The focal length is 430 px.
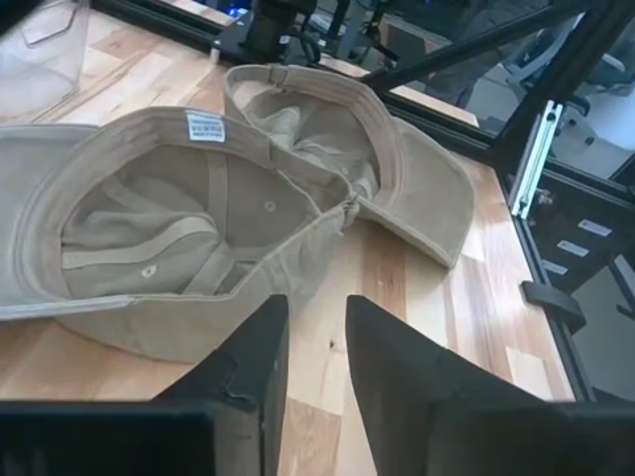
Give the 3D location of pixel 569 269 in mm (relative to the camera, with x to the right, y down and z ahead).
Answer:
(384, 48, 687)

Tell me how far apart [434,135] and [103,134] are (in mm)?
464

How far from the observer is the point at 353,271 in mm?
357

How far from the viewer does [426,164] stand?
1.483 feet

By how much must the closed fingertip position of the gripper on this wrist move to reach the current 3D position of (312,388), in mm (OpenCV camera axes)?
(-4, 72, 154)

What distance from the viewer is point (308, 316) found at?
0.30 metres

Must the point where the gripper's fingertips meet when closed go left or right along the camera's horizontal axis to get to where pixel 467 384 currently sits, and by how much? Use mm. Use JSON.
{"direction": "right", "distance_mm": 21}

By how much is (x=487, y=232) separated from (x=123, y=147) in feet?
1.25

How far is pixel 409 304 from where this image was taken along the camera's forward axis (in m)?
0.35

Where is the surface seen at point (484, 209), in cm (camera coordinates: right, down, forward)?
(19.6, -3.3, 52.3)

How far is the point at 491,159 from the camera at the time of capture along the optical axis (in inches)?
24.25

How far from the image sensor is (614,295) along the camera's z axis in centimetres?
223.6

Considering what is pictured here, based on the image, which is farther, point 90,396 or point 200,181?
point 200,181

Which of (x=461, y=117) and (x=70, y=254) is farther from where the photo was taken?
(x=461, y=117)

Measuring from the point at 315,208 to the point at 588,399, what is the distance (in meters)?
0.26

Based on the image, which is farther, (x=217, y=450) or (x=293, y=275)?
(x=293, y=275)

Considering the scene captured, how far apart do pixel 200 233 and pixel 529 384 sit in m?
0.27

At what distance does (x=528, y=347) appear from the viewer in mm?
366

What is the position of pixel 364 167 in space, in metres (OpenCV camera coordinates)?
(0.050, -0.076, 0.471)

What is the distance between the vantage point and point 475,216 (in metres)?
0.50

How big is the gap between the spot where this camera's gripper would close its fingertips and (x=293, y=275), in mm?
126

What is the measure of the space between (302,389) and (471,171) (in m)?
0.43

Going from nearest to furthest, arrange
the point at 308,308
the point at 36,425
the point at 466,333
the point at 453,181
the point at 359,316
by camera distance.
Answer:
the point at 36,425, the point at 359,316, the point at 308,308, the point at 466,333, the point at 453,181

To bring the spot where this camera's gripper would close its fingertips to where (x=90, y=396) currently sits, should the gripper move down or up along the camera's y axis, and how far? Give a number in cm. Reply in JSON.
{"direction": "down", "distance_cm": 6.2}

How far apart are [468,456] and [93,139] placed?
27.2 cm

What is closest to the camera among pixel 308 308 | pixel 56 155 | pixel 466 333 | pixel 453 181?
pixel 56 155

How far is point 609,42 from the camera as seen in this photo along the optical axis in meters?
0.50
